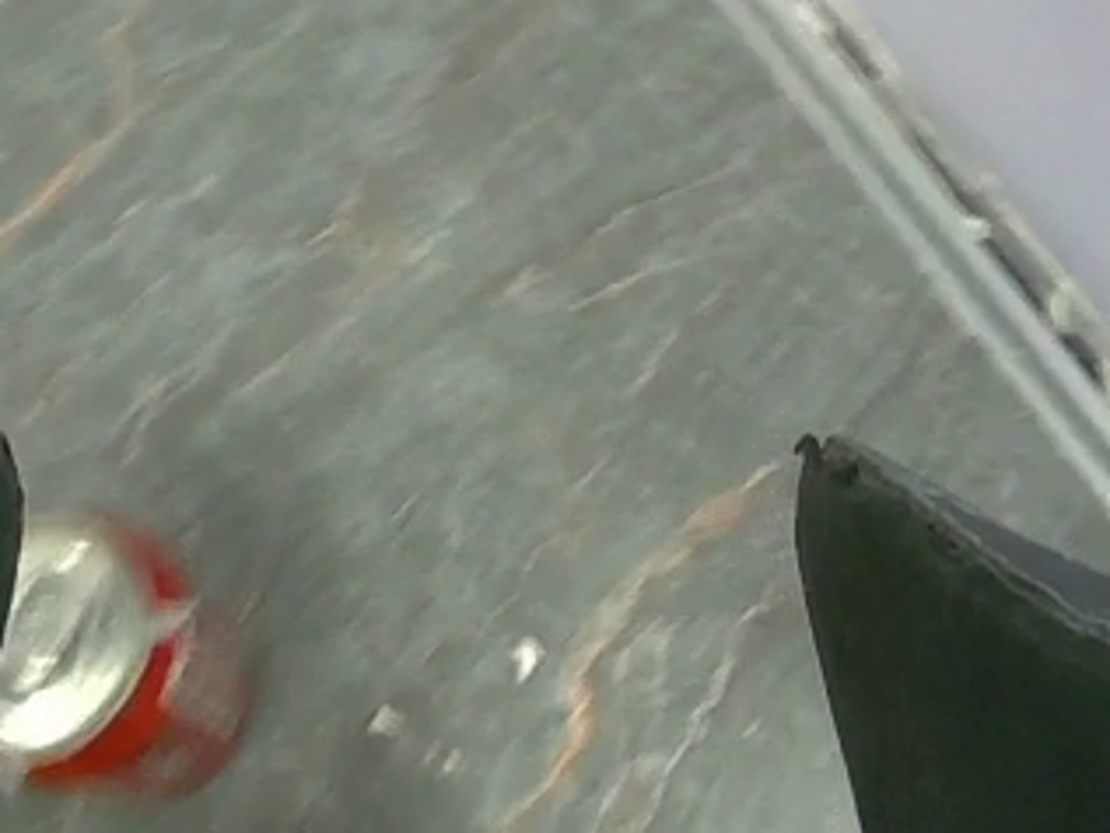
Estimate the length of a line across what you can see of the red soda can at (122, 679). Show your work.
Real size: about 5.9 cm
Opposite edges: (101, 782), (153, 536)
Size in pixels = sqrt((153 - 101)^2 + (782 - 536)^2) = 251 px
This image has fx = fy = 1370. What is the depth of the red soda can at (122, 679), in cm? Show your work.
Depth = focal length * real size / size in pixels = 1370 * 5.9 / 251 = 32.2 cm
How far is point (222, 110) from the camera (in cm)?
50.3
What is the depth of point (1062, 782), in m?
0.089
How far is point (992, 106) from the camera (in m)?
0.497
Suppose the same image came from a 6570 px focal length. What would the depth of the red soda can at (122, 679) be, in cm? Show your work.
Depth = focal length * real size / size in pixels = 6570 * 5.9 / 251 = 154.4 cm
